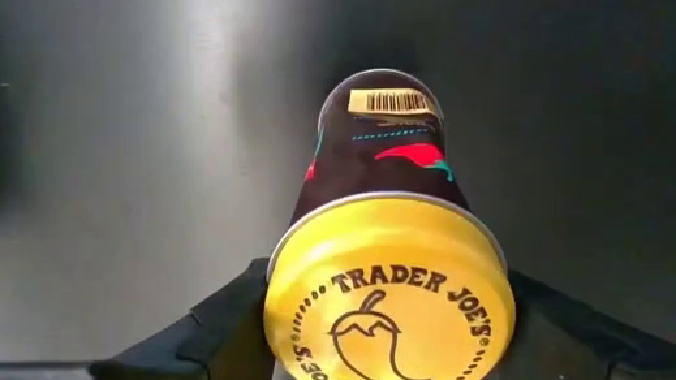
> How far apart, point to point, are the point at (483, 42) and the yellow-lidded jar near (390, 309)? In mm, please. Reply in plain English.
distance from the point at (483, 42) to the yellow-lidded jar near (390, 309) is roughly 146 mm
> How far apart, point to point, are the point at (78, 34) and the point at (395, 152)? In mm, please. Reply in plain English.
distance from the point at (78, 34) to the point at (395, 152) is roughly 152 mm
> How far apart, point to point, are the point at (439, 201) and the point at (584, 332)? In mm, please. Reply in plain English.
distance from the point at (439, 201) to the point at (584, 332) is roughly 32 mm
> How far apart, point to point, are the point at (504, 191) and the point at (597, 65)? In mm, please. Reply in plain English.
distance from the point at (504, 191) to the point at (597, 65) is roughly 69 mm
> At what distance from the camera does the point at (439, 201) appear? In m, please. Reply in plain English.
The distance from the camera to the point at (439, 201) is 0.082 m.
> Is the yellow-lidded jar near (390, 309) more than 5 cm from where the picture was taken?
yes
